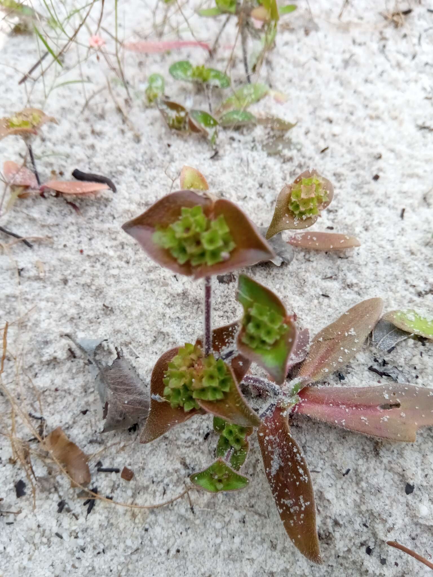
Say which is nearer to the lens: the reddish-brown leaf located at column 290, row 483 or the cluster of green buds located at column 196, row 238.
Of the cluster of green buds located at column 196, row 238 and the reddish-brown leaf located at column 290, row 483, the one nearer the lens is the cluster of green buds.
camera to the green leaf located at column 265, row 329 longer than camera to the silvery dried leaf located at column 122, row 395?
no
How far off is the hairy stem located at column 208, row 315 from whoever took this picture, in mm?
The depth of the hairy stem located at column 208, row 315 is 119 millimeters.
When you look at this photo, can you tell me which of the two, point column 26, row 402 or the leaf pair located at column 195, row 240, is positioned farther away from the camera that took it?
Of the pair point column 26, row 402 and the leaf pair located at column 195, row 240, the one farther out is point column 26, row 402.
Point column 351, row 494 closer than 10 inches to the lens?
yes
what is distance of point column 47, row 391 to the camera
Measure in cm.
Relative to the camera, point column 47, row 391 sits at a depth of 15.4 centimeters.
